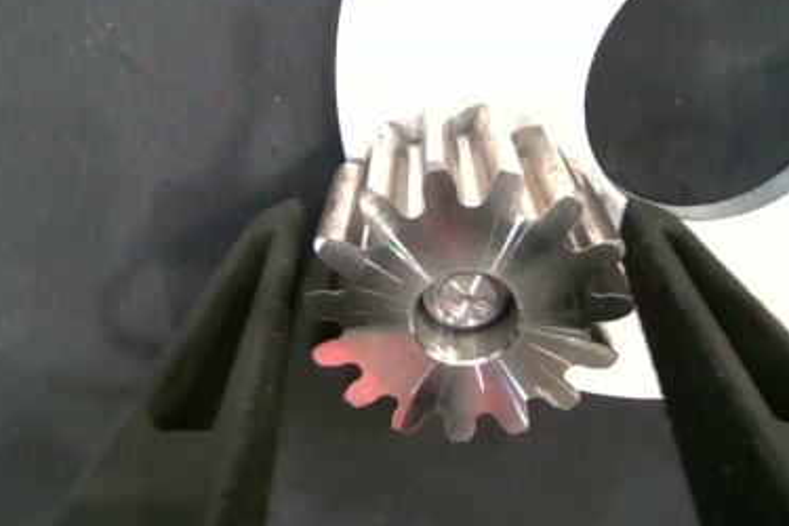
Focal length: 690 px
### What gripper opening do I need for the wide silver star-toothed larger gear located at column 470, row 243? No need to be exact.
5 cm

### Need depth of the wide silver star-toothed larger gear located at column 470, row 243 from the camera. No need to be exact.
10 cm

